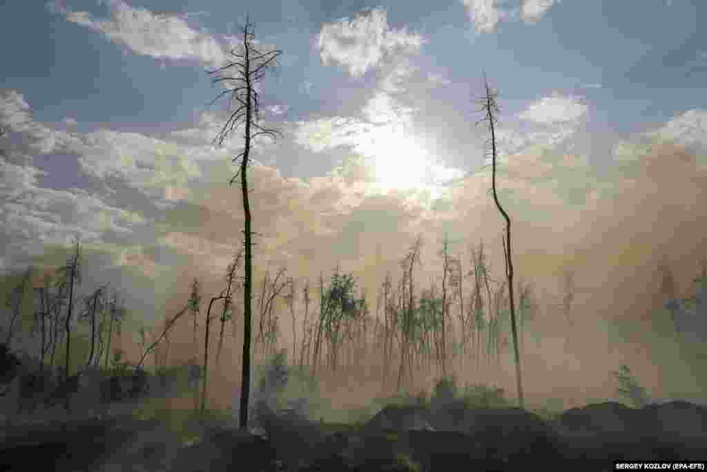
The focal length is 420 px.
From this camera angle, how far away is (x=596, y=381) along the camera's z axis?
52562 mm

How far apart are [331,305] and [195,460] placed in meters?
41.2

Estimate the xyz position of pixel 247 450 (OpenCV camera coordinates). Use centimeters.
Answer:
(-374, 759, 1488)

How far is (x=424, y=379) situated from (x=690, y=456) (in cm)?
5012

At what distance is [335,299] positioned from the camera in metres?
54.8

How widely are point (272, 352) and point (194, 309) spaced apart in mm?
17966

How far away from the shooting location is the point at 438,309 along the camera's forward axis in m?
68.5

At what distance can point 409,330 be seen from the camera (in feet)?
196

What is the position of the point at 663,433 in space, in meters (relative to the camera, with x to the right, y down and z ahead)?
(15.78, 10.04, 21.41)

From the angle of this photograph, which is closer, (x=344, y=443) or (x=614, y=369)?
(x=344, y=443)

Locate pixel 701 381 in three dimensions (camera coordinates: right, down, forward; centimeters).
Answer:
(4372, 1829, 5284)

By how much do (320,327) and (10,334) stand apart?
42.3 metres

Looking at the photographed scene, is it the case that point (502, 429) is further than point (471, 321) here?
No

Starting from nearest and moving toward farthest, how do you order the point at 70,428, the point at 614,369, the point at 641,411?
the point at 641,411, the point at 70,428, the point at 614,369

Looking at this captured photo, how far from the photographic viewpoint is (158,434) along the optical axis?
696 inches

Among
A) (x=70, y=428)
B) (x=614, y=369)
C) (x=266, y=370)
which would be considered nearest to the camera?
(x=70, y=428)

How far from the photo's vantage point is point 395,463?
14.7 meters

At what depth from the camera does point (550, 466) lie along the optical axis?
1554 cm

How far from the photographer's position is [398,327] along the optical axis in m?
70.8

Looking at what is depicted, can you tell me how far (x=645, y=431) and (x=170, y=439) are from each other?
2297 centimetres

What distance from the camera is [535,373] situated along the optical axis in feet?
189

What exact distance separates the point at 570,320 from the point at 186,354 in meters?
72.0

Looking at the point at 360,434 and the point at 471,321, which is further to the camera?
the point at 471,321
